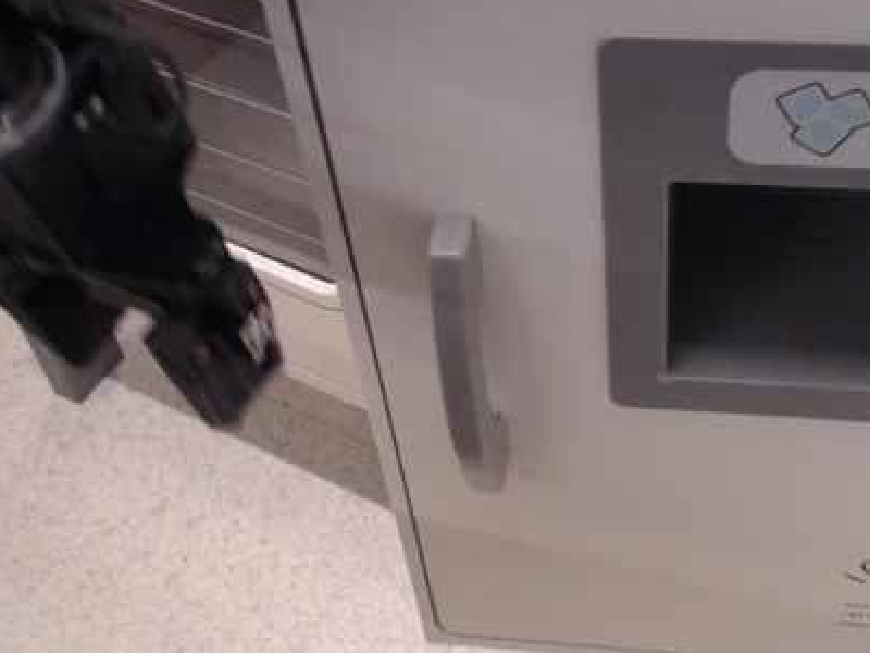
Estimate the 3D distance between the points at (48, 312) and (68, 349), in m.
0.016
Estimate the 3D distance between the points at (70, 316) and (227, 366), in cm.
6.8
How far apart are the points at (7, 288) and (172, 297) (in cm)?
6.0
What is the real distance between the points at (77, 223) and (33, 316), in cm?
6.5
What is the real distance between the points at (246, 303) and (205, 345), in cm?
1.4
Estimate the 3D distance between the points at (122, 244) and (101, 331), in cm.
7.7
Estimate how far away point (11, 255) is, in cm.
34.8
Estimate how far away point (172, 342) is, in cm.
31.9
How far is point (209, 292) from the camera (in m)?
0.306
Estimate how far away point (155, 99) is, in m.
0.321
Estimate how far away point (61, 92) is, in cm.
29.0
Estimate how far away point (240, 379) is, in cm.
35.7
